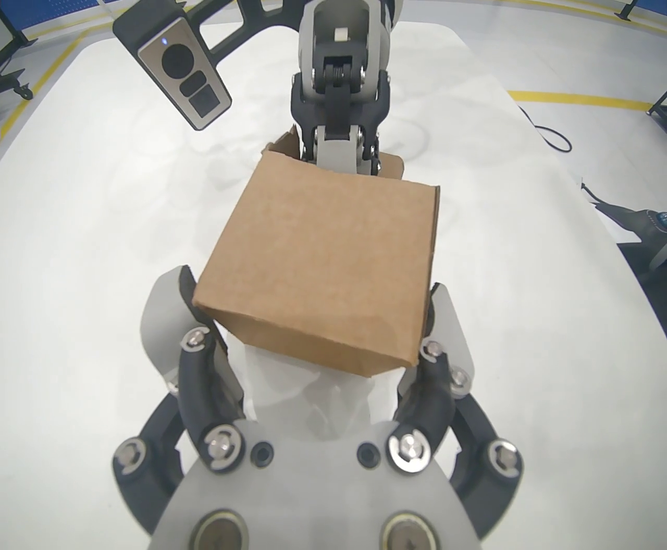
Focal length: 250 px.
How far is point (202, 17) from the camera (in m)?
0.12
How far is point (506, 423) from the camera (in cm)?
13.7
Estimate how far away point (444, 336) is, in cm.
9.3
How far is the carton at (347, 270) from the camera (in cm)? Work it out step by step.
True span ≈ 8.1 cm
Endpoints: (216, 243), (427, 287)
Apparent span = √((427 - 216)² + (287 - 243)²) = 216 px
Depth = focal length · true span / apparent span = 250 · 8.1 / 216 = 9.4 cm
